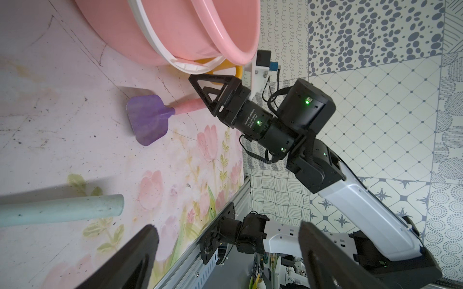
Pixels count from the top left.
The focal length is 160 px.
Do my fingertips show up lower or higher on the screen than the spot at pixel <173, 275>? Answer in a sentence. The fingertips are higher in the camera image.
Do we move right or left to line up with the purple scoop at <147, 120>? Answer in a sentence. The purple scoop at <147, 120> is positioned to the gripper's left.
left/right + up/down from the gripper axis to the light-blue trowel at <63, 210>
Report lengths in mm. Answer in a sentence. Aligning the claw with the light-blue trowel at <63, 210> in the gripper's own frame takes 169 millimetres left and 46 millimetres down.
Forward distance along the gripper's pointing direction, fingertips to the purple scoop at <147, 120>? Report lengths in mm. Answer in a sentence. Counting only the direction the gripper points, the purple scoop at <147, 120> is ahead of the jaw tips by 198 millimetres.
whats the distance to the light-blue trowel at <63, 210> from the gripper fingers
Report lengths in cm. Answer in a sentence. The light-blue trowel at <63, 210> lies roughly 18.4 centimetres from the fingertips.
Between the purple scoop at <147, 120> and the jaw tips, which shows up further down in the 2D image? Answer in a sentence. In the 2D image, the jaw tips appear further down.
